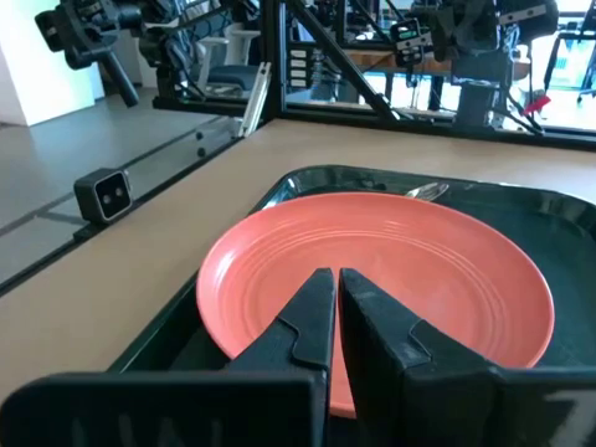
<question>From where this photo was taken, how far away is pixel (32,405) in inches?</question>
<answer>1.4</answer>
<question>From where this photo was taken, how far away is pixel (294,240) in inches?</question>
<answer>14.2</answer>
<question>From where this photo was taken, how far away is pixel (314,256) in inches?</question>
<answer>13.7</answer>
<question>From where this photo was taken, how far away is pixel (348,212) in inches?</question>
<answer>15.0</answer>
<question>From where this photo was taken, how far away is pixel (286,235) in inches?</question>
<answer>14.3</answer>
